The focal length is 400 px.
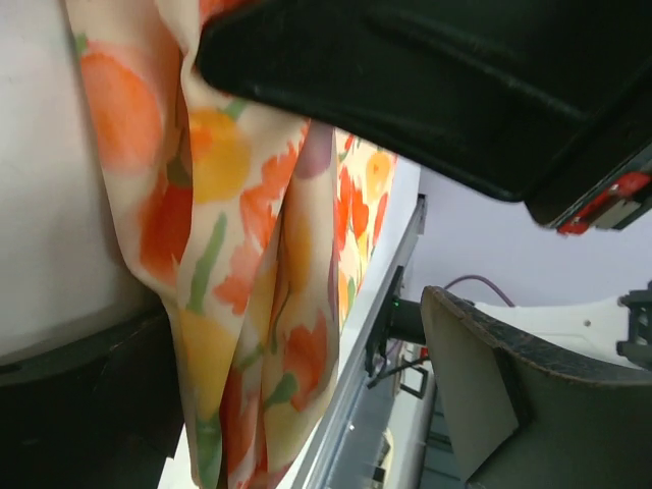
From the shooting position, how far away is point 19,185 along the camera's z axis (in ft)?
0.255

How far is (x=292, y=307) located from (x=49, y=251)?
2.25 inches

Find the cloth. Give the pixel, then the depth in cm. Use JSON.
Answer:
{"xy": [255, 306], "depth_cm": 10.4}

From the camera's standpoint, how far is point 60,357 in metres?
0.082

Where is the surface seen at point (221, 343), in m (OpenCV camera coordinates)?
(-0.026, 0.023, 0.097)

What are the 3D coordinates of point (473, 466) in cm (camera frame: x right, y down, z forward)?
(3.6, 5.4, 9.9)

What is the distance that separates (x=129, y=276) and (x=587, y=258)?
0.851 m

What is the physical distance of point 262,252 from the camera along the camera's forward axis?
0.306ft

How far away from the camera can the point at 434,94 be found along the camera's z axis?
0.266ft

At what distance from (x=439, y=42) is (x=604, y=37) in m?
0.030

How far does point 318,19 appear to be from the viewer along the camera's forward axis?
73 millimetres

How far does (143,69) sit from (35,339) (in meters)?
0.064

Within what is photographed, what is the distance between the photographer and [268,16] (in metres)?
0.073

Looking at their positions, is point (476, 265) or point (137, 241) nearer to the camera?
point (137, 241)

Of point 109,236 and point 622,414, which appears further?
point 109,236

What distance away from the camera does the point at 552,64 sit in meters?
0.076

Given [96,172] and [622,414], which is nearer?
[622,414]

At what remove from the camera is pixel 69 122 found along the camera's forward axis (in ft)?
0.279
